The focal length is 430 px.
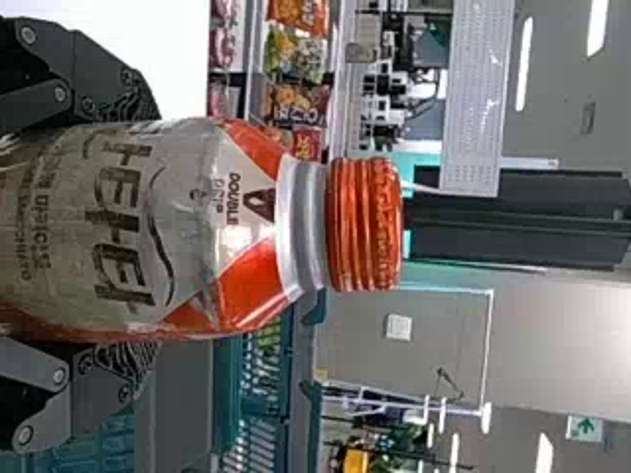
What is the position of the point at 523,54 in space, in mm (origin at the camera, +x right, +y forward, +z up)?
(2853, 5761, 2504)

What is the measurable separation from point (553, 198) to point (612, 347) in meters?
1.128

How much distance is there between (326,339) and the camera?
7.750 ft

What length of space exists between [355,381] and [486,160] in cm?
143.1

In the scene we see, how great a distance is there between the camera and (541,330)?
6.921 ft

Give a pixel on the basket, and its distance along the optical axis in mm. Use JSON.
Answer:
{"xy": [261, 408], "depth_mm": 558}

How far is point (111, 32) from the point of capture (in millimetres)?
494

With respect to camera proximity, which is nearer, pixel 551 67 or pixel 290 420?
pixel 290 420

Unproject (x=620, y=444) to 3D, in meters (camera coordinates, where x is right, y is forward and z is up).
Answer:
(2.033, 2.797, -1.389)

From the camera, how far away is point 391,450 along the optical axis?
291.44 inches

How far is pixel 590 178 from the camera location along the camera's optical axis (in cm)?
145.4

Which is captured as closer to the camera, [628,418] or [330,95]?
[330,95]

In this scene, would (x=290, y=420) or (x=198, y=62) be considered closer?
(x=290, y=420)

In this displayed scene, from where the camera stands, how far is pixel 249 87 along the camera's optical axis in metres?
1.338

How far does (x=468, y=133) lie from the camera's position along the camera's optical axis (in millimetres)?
1431

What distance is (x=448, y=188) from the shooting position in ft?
4.786

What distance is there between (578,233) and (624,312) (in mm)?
970

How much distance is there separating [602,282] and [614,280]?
0.390 ft
